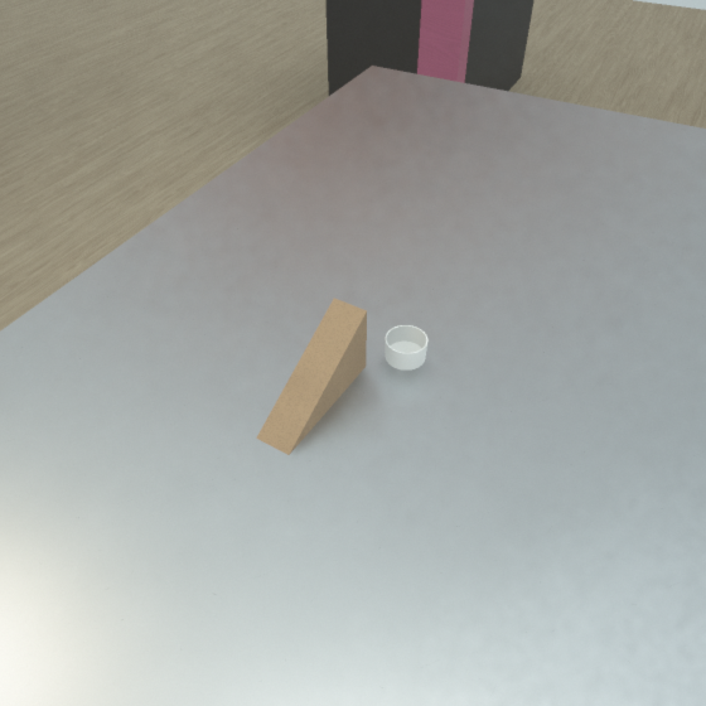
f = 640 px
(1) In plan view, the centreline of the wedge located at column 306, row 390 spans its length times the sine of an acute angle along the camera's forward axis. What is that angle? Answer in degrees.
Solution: 58°
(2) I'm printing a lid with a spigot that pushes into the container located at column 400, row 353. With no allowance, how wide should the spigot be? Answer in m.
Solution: 0.044 meters
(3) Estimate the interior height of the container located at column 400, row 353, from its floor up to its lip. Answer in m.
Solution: 0.022 meters
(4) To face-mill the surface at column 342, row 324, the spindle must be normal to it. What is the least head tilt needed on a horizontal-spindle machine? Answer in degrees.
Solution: 61°
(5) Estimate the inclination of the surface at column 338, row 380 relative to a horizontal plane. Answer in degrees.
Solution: 89°
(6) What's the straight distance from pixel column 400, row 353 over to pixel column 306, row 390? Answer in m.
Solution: 0.114 meters
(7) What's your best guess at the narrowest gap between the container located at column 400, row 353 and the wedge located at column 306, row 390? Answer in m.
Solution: 0.024 meters
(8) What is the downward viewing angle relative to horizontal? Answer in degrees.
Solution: 43°
